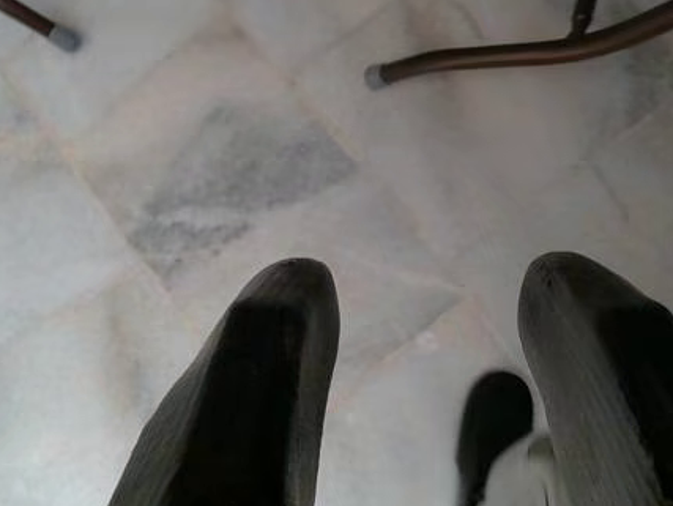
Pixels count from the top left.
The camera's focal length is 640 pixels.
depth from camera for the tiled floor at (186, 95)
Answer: Approximately 28.0 inches.
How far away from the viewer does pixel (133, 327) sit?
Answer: Approximately 26.8 inches.
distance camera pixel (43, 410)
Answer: Approximately 26.9 inches.
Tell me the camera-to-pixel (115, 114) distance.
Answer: Approximately 28.4 inches.
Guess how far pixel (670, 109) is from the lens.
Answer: Approximately 25.2 inches.
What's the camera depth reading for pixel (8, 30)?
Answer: Approximately 30.2 inches.
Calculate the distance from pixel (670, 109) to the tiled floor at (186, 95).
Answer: Approximately 20.3 inches.
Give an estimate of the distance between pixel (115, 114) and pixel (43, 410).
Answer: Approximately 12.7 inches.
